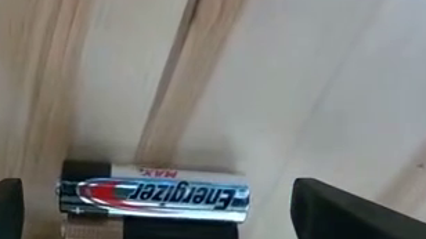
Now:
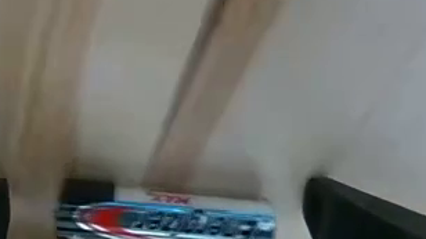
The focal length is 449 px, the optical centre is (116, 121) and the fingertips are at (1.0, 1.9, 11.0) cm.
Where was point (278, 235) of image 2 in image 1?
[253, 204]
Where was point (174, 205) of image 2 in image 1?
[163, 179]
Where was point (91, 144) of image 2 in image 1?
[89, 127]
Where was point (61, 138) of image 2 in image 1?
[62, 123]
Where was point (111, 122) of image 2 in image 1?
[105, 107]
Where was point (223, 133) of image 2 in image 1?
[201, 116]
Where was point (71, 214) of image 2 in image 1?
[73, 190]
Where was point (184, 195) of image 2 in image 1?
[171, 170]
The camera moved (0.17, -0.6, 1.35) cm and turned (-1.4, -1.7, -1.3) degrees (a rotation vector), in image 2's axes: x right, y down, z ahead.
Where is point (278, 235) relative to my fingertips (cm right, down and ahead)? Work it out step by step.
In image 1: (253, 204)
Lens distortion: small
With the camera's turn undone = (253, 204) rotated by (1.4, 1.7, 1.3) degrees = (265, 197)
Parallax in y = 197 - 235 = -38 px
Pixels from centre = 197 - 121 = 76 px
Depth = (focal length × move down - pixels from centre × move ahead) / parallax = (449 × (-0.6) - 76 × 1.35) / (-38) = (-269.4 - 102.6) / (-38) = -372 / (-38) = 9.8 cm
Right of the camera = (x - centre x) × depth / focal length = (278 - 116) × 9.8 / 449 = 3.5 cm
Down from the camera = (y - centre y) × depth / focal length = (235 - 121) × 9.8 / 449 = 2.5 cm
Offset = (right, down, depth) - fingertips = (3.5, 2.5, 9.8) - (1.0, 1.9, 11.0) = (2.5, 0.6, -1.2) cm
Is that point where the fingertips would close? maybe
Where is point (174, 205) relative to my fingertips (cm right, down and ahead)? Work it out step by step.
In image 1: (163, 179)
Lens distortion: small
With the camera's turn undone = (163, 179) rotated by (1.4, 1.7, 1.3) degrees = (175, 169)
Parallax in y = 169 - 205 = -36 px
Pixels from centre = 169 - 121 = 48 px
Depth = (focal length × move down - pixels from centre × move ahead) / parallax = (449 × (-0.6) - 48 × 1.35) / (-36) = (-269.4 - 64.8) / (-36) = -334.2 / (-36) = 9.3 cm
Right of the camera = (x - centre x) × depth / focal length = (174 - 116) × 9.3 / 449 = 1.2 cm
Down from the camera = (y - centre y) × depth / focal length = (205 - 121) × 9.3 / 449 = 1.7 cm
Offset = (right, down, depth) - fingertips = (1.2, 1.7, 9.3) - (1.0, 1.9, 11.0) = (0.2, -0.2, -1.7) cm
Is that point where the fingertips would close? yes
